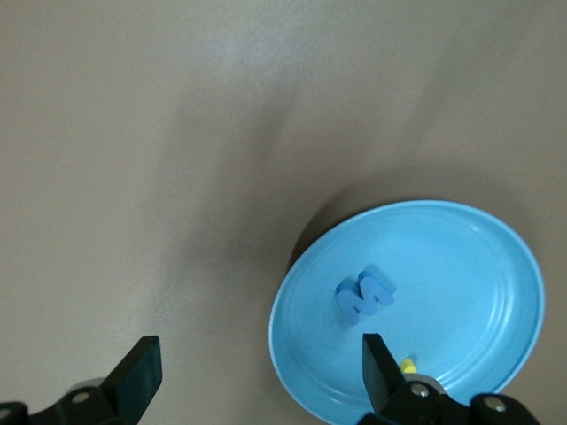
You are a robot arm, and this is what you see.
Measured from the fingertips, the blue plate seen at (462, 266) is 169mm away.
